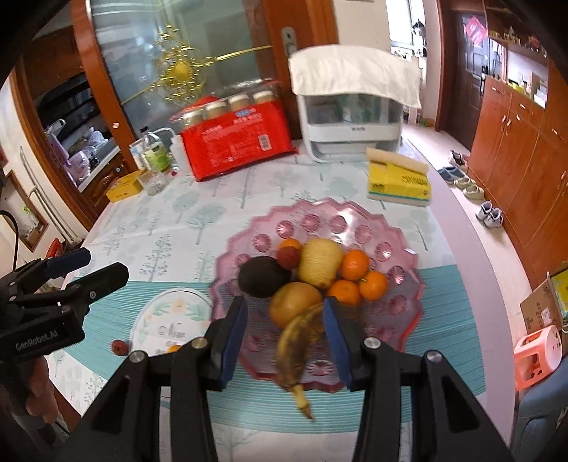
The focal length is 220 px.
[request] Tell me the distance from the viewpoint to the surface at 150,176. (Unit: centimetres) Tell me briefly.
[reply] Somewhere near 56.1 cm.
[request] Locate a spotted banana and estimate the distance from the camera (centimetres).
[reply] 296,352, 18.2 cm
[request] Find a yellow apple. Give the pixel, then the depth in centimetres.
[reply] 295,304, 24.0 cm
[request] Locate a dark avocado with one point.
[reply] 261,275
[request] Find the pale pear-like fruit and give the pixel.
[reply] 321,263
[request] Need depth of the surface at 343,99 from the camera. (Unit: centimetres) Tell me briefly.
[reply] About 39.8 cm.
